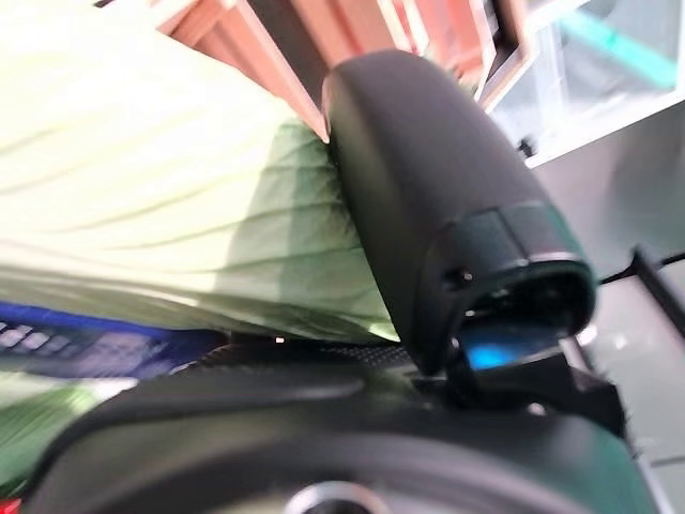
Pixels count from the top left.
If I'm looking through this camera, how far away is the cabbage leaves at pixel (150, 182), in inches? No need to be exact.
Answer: 4 inches.
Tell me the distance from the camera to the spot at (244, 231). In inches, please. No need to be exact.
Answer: 4 inches.
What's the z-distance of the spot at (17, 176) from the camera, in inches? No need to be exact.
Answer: 3 inches.
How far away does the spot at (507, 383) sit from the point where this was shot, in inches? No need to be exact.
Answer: 2 inches.
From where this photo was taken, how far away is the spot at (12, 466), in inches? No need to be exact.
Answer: 16 inches.
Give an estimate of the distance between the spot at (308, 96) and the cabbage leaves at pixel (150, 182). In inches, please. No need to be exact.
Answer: 21 inches.
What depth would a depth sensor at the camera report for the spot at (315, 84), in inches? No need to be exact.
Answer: 22 inches.
